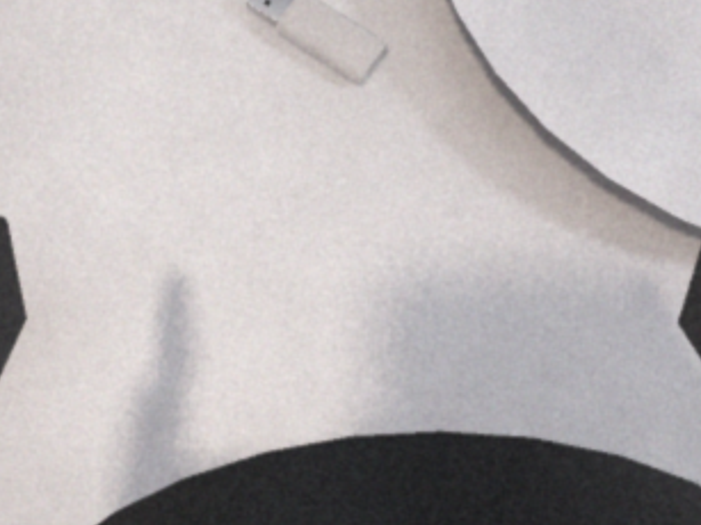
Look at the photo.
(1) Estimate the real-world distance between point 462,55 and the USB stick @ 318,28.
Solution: 1.7 inches
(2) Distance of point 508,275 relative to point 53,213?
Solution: 5.0 inches
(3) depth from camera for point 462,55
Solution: 9.1 inches
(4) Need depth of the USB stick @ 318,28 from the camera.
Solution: 8.7 inches
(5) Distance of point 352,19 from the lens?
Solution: 9.0 inches
